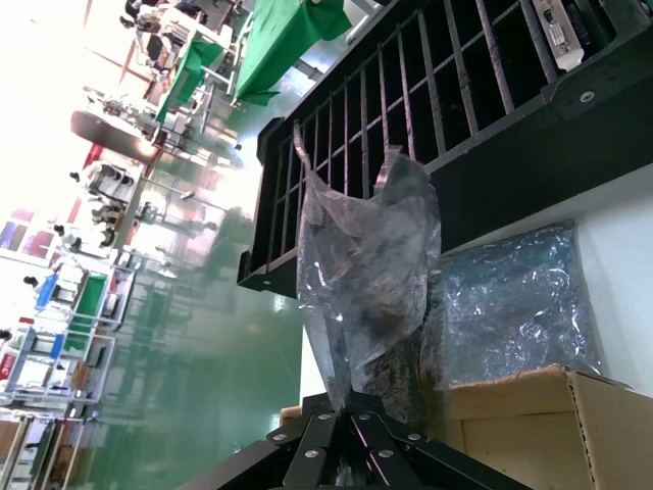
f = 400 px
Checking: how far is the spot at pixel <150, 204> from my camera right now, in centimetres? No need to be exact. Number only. 711
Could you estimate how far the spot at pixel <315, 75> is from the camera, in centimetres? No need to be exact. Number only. 184
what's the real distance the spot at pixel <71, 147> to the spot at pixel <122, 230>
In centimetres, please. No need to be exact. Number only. 311
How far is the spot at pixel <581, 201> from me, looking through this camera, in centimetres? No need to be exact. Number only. 41
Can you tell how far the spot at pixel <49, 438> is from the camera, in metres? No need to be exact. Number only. 5.25
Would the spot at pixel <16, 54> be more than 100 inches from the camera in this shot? Yes
